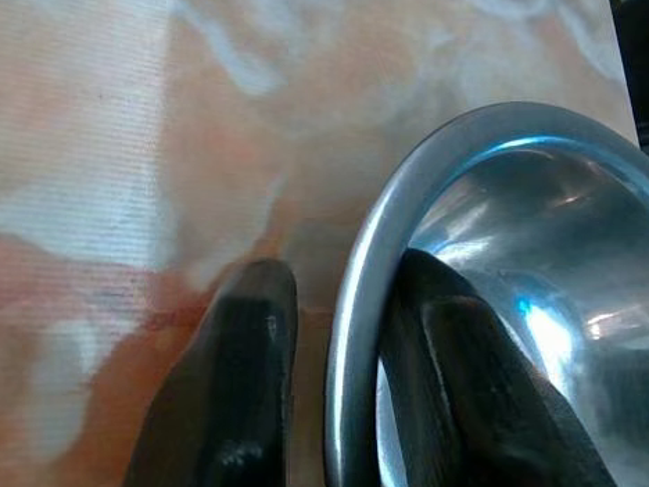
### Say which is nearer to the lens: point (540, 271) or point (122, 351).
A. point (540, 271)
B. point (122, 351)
B.

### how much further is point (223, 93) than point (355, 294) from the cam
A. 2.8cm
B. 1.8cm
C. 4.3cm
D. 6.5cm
C.

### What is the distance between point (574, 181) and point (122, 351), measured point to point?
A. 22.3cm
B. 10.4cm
B.

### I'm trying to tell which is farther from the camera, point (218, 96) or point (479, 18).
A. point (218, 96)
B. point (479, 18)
B.

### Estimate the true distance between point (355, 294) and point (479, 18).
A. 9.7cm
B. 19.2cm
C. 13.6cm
C.

